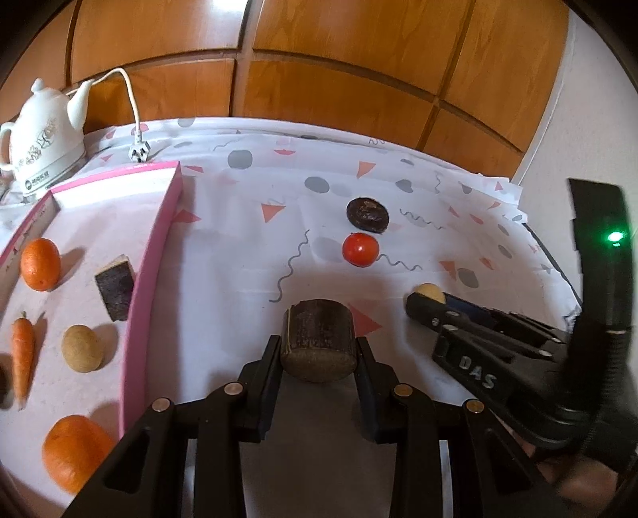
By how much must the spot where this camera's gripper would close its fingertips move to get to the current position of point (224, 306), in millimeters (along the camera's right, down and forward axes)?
(-56, -17, 10)

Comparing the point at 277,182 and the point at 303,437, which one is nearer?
the point at 303,437

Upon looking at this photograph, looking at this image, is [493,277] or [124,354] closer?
[124,354]

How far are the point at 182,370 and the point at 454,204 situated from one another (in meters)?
0.419

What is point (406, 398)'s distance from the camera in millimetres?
71

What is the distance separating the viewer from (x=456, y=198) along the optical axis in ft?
1.151

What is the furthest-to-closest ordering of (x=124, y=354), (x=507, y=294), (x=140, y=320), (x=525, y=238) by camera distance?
(x=525, y=238)
(x=507, y=294)
(x=140, y=320)
(x=124, y=354)

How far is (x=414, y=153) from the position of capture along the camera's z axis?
1.411ft

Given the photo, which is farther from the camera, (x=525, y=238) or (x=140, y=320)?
(x=525, y=238)

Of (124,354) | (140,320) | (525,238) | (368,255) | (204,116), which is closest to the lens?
(124,354)

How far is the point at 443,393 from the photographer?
13.2 centimetres

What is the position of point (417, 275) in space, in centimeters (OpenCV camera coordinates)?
(9.0, -0.1, 20.7)

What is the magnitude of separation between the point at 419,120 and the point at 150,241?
1.680 ft

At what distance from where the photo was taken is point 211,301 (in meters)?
0.140

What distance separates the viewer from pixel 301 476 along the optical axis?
86 millimetres

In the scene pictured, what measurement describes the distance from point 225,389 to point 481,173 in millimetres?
709

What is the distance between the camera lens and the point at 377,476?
90 mm

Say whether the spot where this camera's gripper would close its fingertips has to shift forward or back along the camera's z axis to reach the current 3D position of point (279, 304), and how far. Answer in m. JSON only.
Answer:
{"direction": "forward", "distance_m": 0.022}

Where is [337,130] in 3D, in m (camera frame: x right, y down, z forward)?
(0.037, -0.261, 0.376)

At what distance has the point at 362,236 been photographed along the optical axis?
19.0cm

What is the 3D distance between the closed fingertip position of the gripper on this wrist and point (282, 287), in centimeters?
4.8

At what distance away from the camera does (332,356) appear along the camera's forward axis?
0.319ft

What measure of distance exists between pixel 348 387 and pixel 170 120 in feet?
1.438

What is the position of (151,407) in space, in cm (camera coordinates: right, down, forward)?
(-5.6, 4.4, 6.0)

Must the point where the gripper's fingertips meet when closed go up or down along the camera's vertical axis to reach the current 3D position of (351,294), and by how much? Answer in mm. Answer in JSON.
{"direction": "up", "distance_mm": 23}

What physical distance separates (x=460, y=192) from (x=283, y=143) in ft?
0.995

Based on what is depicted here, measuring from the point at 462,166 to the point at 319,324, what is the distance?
1.971 feet
